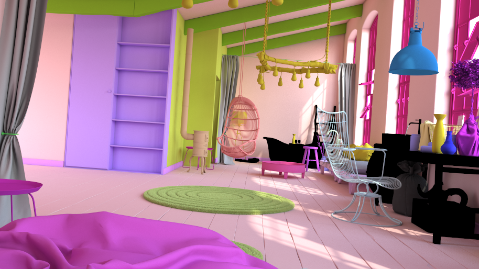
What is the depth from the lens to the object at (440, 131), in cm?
455.9
